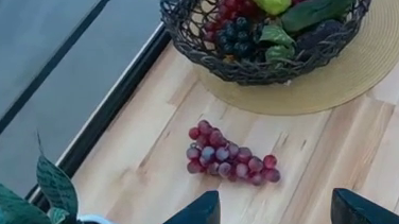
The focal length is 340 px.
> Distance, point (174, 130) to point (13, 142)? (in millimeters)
~1579 millimeters
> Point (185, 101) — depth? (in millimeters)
~572 millimeters
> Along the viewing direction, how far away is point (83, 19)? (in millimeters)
~2216 millimeters
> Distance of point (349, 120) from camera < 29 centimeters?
no
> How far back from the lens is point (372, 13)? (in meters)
~0.548 meters
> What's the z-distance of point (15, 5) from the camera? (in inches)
~98.5 inches
